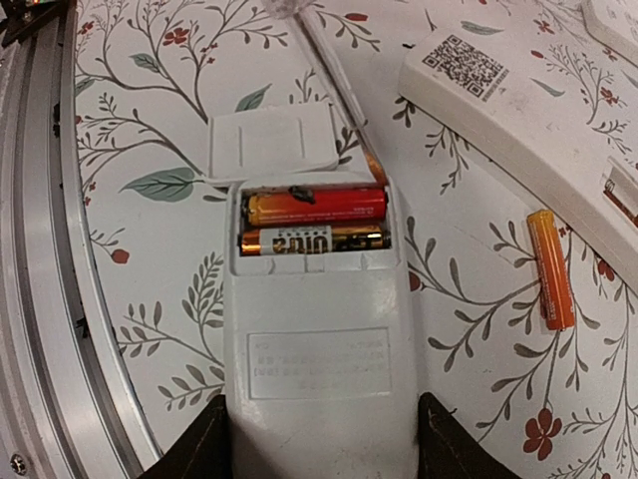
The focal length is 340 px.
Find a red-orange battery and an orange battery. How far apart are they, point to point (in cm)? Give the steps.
Red-orange battery: at (302, 205), depth ≈ 10.1 cm
Orange battery: at (554, 279), depth ≈ 9.8 cm
Gap in the image plane ≈ 9.0 cm
Depth gap = 10.1 − 9.8 = 0.3 cm
Straight-line distance = √(gap in the image plane² + depth gap²) = √(9.0² + 0.3²) = 9.0 cm
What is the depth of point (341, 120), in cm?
12.8
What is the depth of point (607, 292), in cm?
10.2
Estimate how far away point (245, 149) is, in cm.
12.4
